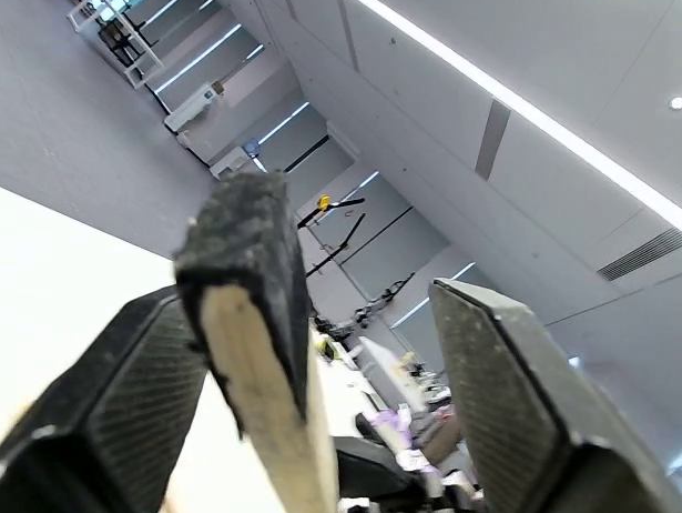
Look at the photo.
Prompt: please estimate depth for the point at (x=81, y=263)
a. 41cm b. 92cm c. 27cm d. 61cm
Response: a

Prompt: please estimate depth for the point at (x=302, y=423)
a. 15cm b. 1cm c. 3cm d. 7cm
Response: d

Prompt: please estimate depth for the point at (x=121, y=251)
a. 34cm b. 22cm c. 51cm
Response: c

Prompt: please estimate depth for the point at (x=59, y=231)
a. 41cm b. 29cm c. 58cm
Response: a

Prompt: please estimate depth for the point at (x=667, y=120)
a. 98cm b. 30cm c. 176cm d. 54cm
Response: c

